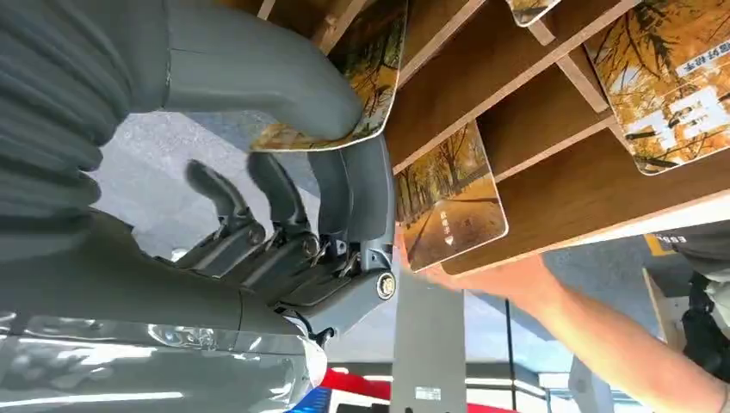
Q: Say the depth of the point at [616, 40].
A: about 4.9 inches
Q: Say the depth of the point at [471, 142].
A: about 6.2 inches
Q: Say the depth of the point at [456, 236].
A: about 6.3 inches
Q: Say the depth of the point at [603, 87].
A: about 4.9 inches
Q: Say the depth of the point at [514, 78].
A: about 4.9 inches
